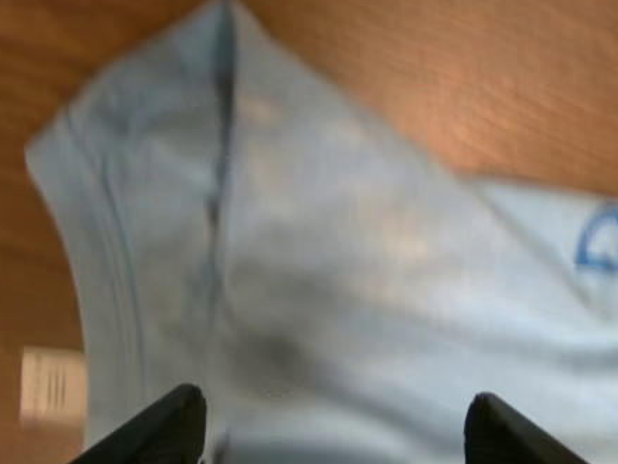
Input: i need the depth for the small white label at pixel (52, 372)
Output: 16.4 cm.
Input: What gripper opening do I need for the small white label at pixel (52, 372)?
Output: 2.3 cm.
